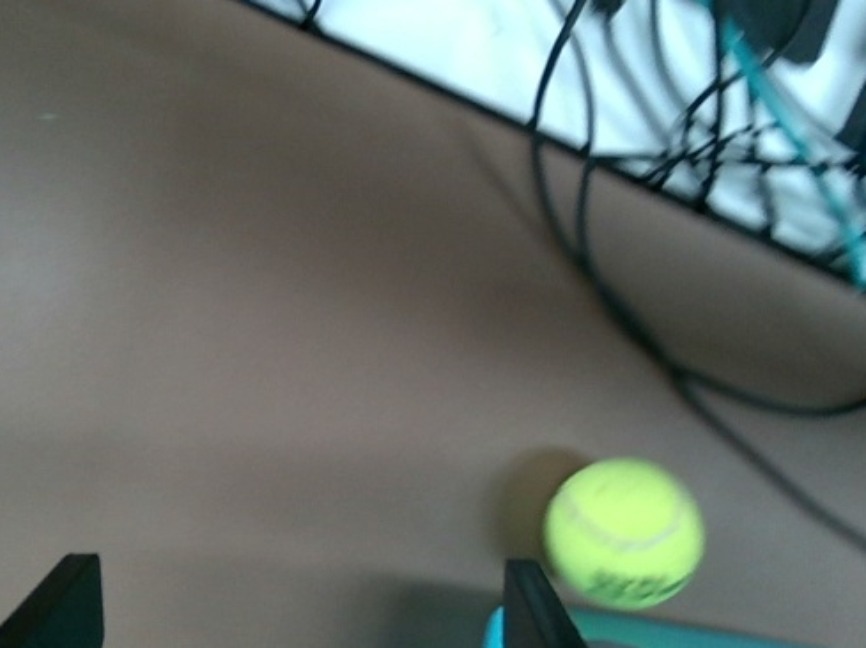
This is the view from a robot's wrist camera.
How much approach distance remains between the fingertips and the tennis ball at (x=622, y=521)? Looking down the gripper's axis, the fingertips are behind the tennis ball at (x=622, y=521) by 13.2 centimeters.
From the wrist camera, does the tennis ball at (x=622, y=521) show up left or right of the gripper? To reach the tennis ball at (x=622, y=521), the hand has to go right.
